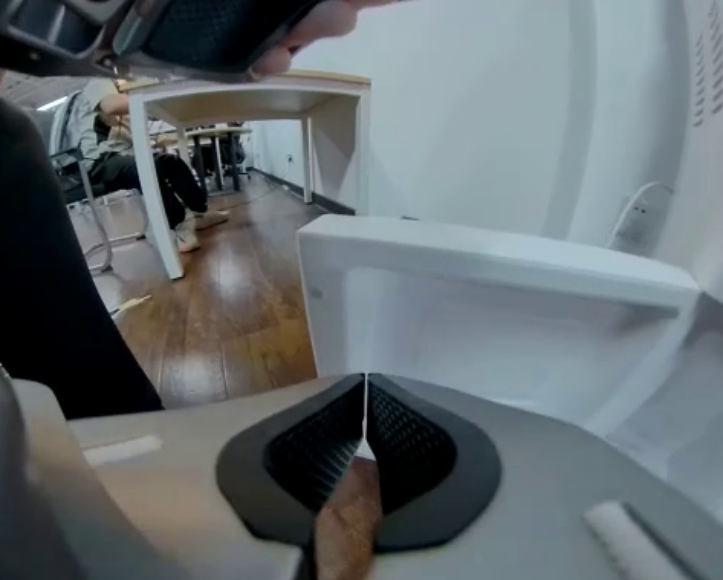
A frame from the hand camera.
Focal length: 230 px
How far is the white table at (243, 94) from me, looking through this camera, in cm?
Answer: ~62.9 cm
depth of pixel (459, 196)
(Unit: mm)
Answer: ~410 mm
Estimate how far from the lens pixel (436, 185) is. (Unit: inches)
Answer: ~17.7 in
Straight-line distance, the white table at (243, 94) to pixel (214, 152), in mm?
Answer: ~2642 mm
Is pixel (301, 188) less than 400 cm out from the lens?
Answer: yes
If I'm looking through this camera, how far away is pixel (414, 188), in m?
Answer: ~0.507 m
